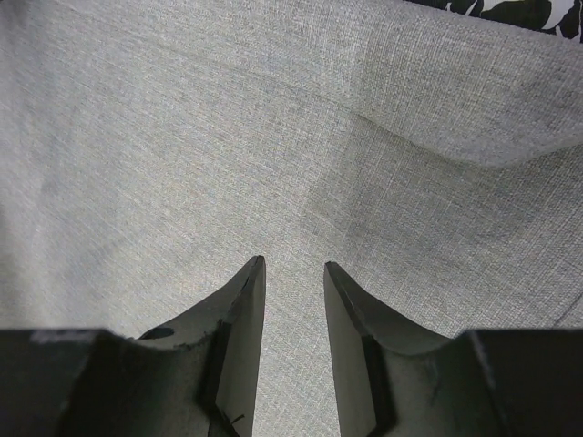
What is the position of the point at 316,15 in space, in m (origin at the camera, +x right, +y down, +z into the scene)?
(0.009, -0.091, 0.156)

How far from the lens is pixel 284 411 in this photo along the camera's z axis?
22.4 centimetres

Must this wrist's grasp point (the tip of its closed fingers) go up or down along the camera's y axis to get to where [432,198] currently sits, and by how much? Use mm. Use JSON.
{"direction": "up", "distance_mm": 29}

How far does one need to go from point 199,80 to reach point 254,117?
44 millimetres

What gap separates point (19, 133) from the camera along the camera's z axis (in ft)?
1.099

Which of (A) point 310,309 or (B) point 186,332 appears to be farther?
(A) point 310,309

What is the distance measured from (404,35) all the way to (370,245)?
0.088m

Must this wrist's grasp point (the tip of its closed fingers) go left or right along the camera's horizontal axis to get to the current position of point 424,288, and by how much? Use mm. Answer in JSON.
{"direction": "right", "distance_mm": 59}

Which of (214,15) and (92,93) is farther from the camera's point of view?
(92,93)

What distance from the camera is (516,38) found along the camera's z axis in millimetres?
119

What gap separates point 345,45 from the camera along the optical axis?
0.151m

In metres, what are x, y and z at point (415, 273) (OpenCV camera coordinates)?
(0.054, 0.023, 0.158)

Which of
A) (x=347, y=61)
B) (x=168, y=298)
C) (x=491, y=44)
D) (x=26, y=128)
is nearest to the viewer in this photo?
(x=491, y=44)

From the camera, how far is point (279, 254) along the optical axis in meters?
0.197

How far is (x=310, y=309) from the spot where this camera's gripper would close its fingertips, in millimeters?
55

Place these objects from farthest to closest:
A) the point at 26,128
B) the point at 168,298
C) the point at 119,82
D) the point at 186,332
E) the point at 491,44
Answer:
the point at 26,128, the point at 168,298, the point at 119,82, the point at 491,44, the point at 186,332

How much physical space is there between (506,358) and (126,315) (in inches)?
12.76

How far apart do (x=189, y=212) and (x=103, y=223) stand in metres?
0.108

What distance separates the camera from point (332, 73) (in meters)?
0.157

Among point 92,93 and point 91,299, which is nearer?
point 92,93

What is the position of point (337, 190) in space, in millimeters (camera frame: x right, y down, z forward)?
(20, -15, 170)

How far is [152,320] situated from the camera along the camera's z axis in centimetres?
28.3

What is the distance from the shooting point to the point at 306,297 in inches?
7.65

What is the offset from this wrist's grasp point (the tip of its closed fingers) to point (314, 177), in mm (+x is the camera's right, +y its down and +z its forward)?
(11, -42, 26)

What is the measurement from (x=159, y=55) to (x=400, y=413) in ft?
0.746

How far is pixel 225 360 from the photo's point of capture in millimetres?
75

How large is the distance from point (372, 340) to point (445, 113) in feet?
0.332
